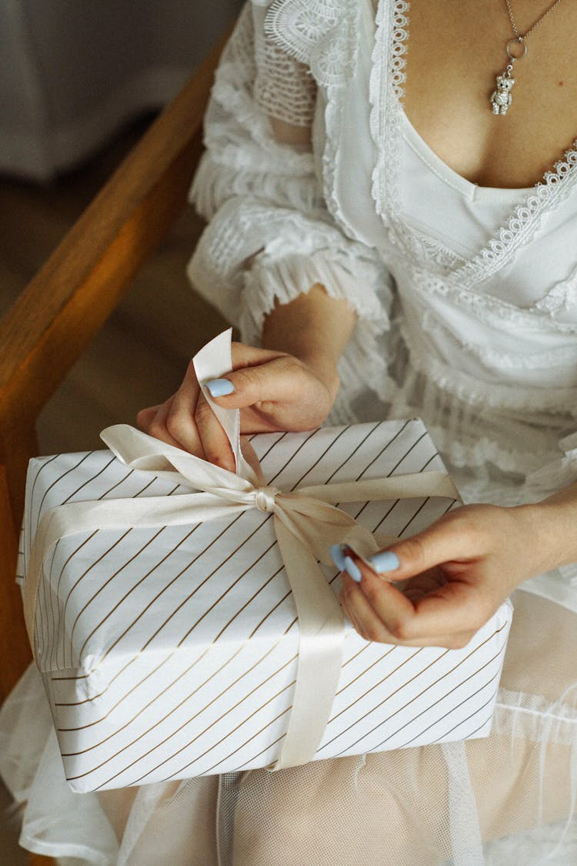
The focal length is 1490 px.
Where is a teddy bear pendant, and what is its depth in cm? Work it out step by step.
Position in the image: (507, 78)
Edges: (496, 113), (520, 35)
Apparent size = √((520 − 496)² + (113 − 35)²) = 82 px
True size ≈ 4.8 cm
Distance from the camera = focal length × true size / apparent size = 1490 × 4.8 / 82 = 87.2 cm
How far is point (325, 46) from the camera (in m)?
0.916
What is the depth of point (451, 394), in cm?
101.6
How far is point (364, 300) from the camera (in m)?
1.004
